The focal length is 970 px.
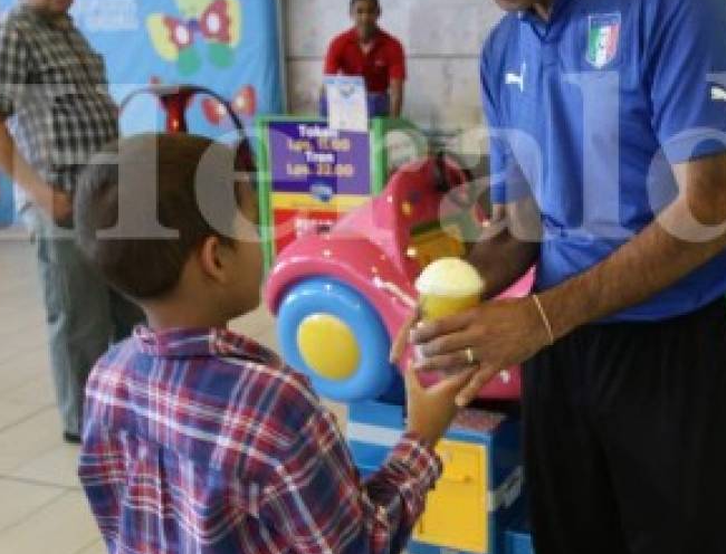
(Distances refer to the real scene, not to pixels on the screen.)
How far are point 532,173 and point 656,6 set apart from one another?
35cm

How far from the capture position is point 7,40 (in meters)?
3.20

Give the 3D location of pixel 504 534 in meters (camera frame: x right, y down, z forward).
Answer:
(0.40, 0.72, 2.74)

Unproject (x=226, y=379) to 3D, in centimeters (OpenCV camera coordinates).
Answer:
(-15, 11, 106)

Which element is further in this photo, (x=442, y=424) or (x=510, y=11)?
(x=510, y=11)

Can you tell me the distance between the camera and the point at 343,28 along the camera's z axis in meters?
6.66

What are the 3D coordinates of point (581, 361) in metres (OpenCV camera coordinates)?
(0.34, 0.13, 1.50)

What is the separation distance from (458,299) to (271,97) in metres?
5.74

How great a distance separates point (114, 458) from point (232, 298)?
238 millimetres

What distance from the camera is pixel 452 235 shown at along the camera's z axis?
3.12 m

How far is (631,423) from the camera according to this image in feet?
4.81

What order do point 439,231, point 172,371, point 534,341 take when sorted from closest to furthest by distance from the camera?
1. point 172,371
2. point 534,341
3. point 439,231

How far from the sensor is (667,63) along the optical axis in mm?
1307

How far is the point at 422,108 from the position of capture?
21.6ft

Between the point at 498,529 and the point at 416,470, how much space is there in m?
1.62

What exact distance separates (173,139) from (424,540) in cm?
194

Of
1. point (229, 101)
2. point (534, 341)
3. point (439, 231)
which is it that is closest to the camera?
point (534, 341)

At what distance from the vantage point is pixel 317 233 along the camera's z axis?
9.94 feet

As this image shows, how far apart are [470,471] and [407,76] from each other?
14.2 ft

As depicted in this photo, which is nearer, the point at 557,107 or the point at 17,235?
the point at 557,107

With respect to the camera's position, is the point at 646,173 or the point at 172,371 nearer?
the point at 172,371

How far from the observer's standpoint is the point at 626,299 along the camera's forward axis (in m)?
1.33

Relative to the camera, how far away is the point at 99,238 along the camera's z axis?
3.44ft
